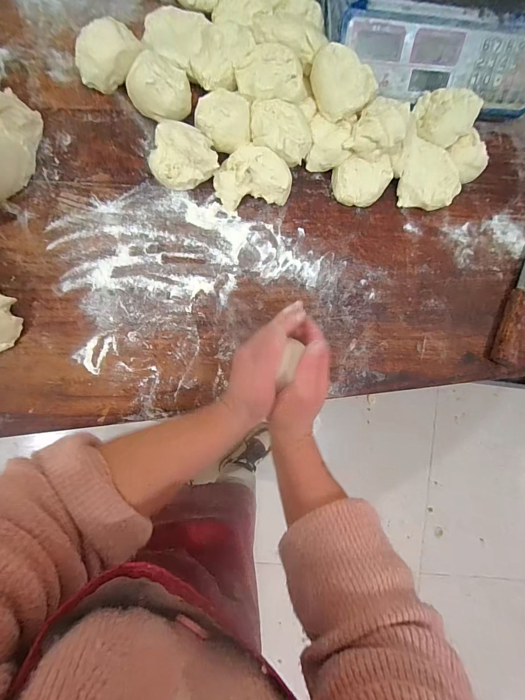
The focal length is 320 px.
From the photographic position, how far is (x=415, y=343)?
1.467 ft

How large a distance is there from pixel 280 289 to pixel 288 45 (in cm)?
27.7

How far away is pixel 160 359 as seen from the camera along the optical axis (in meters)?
0.392

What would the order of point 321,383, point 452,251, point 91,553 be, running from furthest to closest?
point 452,251 → point 321,383 → point 91,553

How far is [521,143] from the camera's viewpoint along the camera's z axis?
19.40 inches

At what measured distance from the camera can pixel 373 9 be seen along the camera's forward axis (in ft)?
1.233

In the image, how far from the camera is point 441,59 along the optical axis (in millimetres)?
412

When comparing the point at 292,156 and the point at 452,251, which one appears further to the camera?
the point at 452,251

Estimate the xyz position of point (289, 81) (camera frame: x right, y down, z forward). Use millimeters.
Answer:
(31, -309, 369)

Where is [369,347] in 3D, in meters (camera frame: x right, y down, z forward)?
(0.146, -0.003, 0.436)

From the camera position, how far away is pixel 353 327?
17.12 inches

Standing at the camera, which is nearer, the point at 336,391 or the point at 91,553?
the point at 91,553

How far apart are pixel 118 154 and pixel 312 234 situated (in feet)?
0.864

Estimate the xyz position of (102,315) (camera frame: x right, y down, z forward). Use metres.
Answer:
(-0.190, -0.041, 0.382)

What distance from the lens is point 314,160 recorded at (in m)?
0.418

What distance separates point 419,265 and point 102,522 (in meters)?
0.476

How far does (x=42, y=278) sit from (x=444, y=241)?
530mm

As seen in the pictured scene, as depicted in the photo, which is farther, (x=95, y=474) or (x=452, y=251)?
(x=452, y=251)

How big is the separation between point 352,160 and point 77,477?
460 millimetres

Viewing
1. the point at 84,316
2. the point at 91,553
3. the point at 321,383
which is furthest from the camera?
the point at 84,316

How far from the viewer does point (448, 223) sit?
46.8 centimetres

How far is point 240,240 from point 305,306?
12.0cm

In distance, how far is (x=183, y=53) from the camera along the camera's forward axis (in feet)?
1.280
